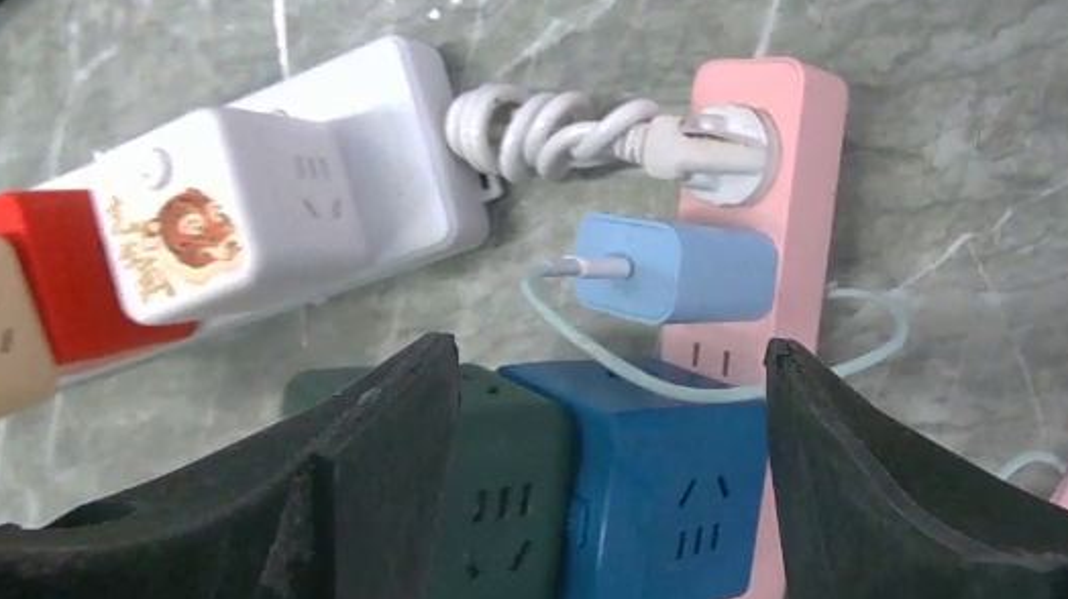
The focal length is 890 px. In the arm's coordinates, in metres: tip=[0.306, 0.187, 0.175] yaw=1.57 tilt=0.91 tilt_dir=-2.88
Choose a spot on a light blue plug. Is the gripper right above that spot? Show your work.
Light blue plug: at (700, 280)
Spot straight below the gripper: (744, 304)
Offset right in the image ≈ -0.010 m
Offset up in the image ≈ 0.007 m
Image right, in the arm's axes = (cos(yaw), sin(yaw)) = (cos(1.57), sin(1.57)) = (0.001, 1.000)
Image up, in the arm's axes = (-sin(yaw), cos(yaw)) = (-1.000, 0.001)
Move = offset right * image right + offset up * image up = -0.010 * (0.001, 1.000) + 0.007 * (-1.000, 0.001) = (-0.007, -0.010) m
New position = tip + move = (0.306, 0.187) + (-0.007, -0.010) = (0.299, 0.177) m
Length of the move = sqrt((-0.007)^2 + (-0.010)^2) = 0.012 m
Lined up (within 0.02 m)? 0.012 < 0.02, so yes
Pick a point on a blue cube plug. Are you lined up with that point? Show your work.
Blue cube plug: at (671, 453)
Spot straight below the gripper: (744, 304)
Offset right in the image ≈ -0.011 m
Offset up in the image ≈ -0.036 m
Image right, in the arm's axes = (cos(yaw), sin(yaw)) = (cos(1.57), sin(1.57)) = (0.001, 1.000)
Image up, in the arm's axes = (-sin(yaw), cos(yaw)) = (-1.000, 0.001)
Move = offset right * image right + offset up * image up = -0.011 * (0.001, 1.000) + (-0.036) * (-1.000, 0.001) = (0.036, -0.011) m
New position = tip + move = (0.306, 0.187) + (0.036, -0.011) = (0.342, 0.176) m
Length of the move = sqrt(0.036^2 + (-0.011)^2) = 0.038 m
Lined up (within 0.02 m)? 0.038 >= 0.02, so no
